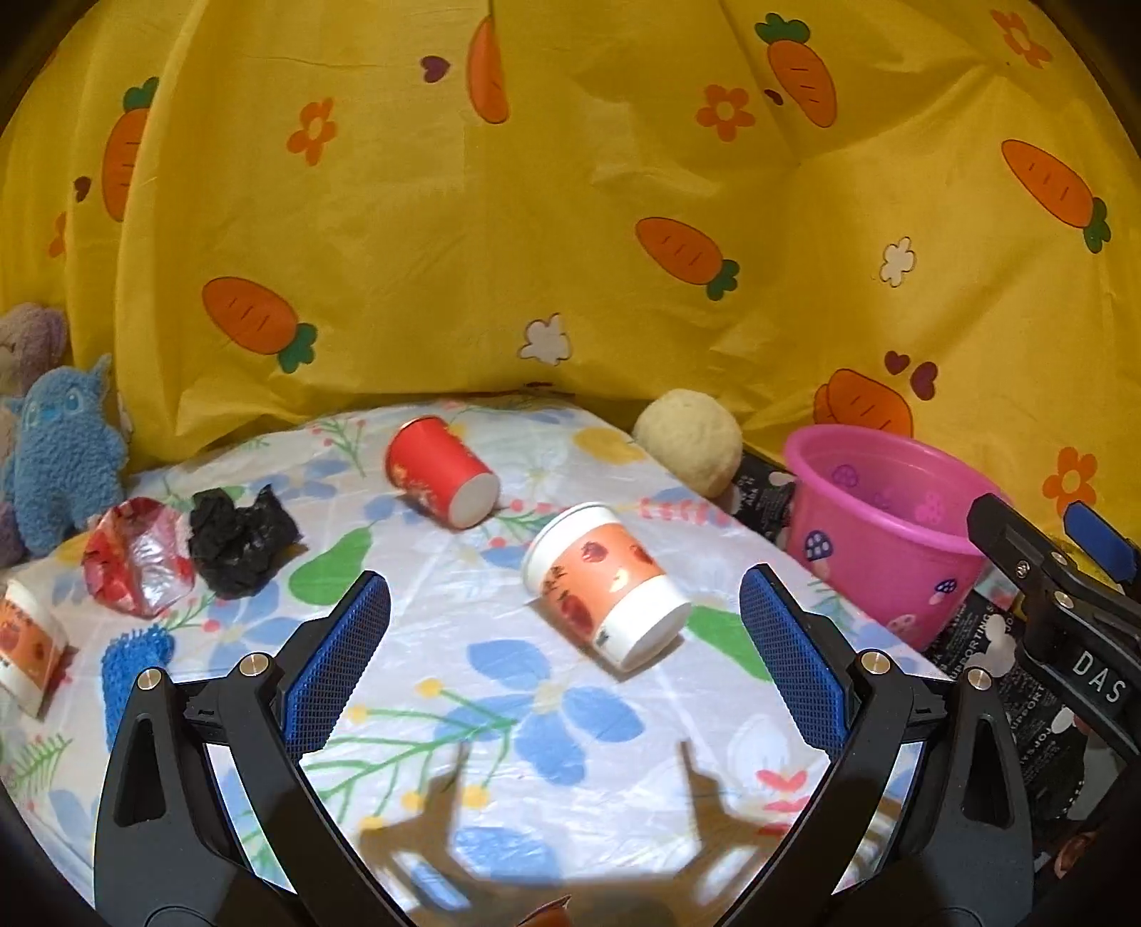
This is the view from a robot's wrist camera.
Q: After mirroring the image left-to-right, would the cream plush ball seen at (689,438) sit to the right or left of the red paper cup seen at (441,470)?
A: left
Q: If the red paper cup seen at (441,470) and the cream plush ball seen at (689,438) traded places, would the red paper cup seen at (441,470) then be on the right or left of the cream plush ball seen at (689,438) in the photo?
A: right
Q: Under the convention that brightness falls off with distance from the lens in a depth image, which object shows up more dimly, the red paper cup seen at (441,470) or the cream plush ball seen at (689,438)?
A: the cream plush ball
